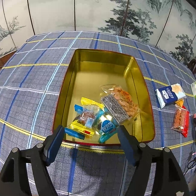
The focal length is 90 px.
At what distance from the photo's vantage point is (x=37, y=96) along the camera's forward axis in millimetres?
200

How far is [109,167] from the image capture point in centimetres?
14.1

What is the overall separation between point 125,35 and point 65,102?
979 mm

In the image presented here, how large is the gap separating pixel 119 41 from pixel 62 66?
12.88 inches

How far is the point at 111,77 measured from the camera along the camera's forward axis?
256 mm

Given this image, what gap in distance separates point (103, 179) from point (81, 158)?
0.202 feet

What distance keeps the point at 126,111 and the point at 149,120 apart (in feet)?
0.171

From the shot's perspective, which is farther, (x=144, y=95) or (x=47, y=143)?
(x=144, y=95)

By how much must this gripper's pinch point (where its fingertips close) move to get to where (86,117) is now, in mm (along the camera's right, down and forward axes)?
(-9, -10, 17)

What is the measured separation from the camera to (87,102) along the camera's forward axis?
16.4cm

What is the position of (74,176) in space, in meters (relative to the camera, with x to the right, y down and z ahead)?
(-0.041, 0.146, 0.123)

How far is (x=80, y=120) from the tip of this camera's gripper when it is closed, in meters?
0.025

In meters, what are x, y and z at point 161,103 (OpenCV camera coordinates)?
(0.182, 0.014, 0.220)

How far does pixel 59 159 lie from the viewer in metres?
0.135

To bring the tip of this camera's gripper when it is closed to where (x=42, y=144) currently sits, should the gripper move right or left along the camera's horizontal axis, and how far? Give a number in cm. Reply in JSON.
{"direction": "left", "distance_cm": 4.1}

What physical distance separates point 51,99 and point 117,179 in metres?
0.226

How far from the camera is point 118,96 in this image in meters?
0.188

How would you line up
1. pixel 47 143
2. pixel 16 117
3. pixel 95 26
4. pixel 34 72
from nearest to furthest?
pixel 47 143, pixel 16 117, pixel 34 72, pixel 95 26

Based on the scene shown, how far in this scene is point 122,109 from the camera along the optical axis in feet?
0.547

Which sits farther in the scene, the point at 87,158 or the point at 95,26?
the point at 95,26

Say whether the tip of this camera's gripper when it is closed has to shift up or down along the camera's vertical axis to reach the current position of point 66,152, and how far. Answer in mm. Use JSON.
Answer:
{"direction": "down", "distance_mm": 61}

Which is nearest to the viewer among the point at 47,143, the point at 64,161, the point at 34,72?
the point at 47,143

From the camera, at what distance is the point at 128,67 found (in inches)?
11.05

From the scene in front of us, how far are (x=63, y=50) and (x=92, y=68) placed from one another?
154 millimetres

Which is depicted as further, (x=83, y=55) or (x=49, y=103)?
(x=83, y=55)

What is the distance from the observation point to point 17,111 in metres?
0.169

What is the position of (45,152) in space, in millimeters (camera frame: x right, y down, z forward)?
(-44, 45, 59)
